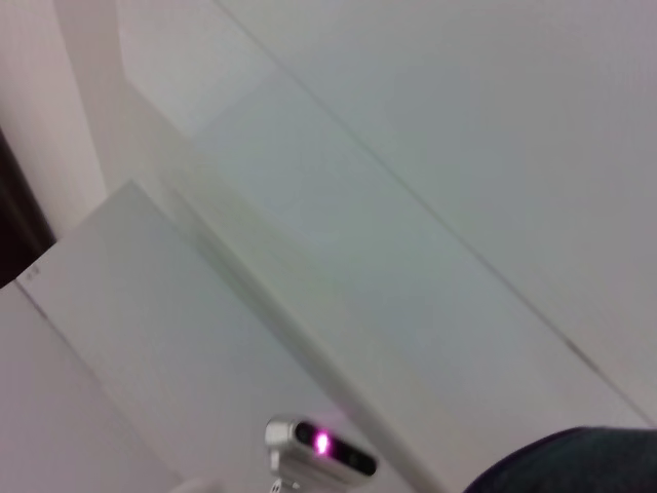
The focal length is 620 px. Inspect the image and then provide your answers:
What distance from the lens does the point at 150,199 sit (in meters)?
1.509

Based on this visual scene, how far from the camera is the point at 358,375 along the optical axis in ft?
4.153

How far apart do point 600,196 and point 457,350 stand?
0.409 metres

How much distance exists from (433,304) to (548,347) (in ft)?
0.585

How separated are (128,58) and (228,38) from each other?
38.8 centimetres

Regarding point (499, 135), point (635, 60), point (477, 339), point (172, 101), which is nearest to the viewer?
point (635, 60)

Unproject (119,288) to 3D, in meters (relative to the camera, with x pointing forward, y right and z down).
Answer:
(1.456, -0.502, 0.091)

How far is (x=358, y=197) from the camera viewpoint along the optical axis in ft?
2.717

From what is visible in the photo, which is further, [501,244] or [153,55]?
[153,55]

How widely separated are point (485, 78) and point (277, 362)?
990 millimetres

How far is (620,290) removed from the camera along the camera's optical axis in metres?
0.586

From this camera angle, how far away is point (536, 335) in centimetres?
72.6

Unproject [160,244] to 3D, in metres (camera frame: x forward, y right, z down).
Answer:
(1.476, -0.413, -0.010)

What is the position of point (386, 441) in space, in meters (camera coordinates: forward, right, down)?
(1.374, 0.113, 0.423)

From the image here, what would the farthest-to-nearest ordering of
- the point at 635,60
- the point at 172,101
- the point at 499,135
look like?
the point at 172,101, the point at 499,135, the point at 635,60

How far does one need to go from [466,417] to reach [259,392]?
54.6 cm

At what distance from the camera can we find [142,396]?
139.8cm

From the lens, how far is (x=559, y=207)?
57.3 cm

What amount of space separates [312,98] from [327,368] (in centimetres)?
76.4

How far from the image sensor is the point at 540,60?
0.488 metres

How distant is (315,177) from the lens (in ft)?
2.887

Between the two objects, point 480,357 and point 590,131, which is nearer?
point 590,131

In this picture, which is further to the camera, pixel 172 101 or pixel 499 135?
pixel 172 101
